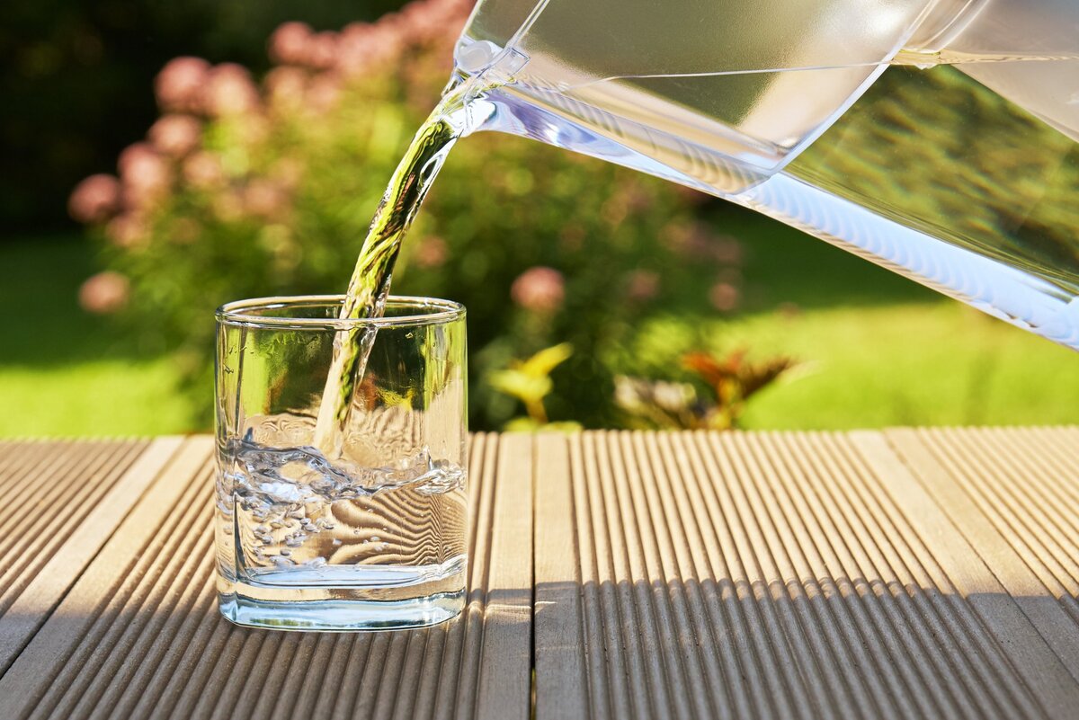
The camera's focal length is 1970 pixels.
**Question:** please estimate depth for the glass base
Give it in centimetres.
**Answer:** 55.5

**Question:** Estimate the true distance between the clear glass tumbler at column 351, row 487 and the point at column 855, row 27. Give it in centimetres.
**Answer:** 19.3

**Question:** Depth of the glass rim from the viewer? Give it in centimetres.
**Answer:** 59.3

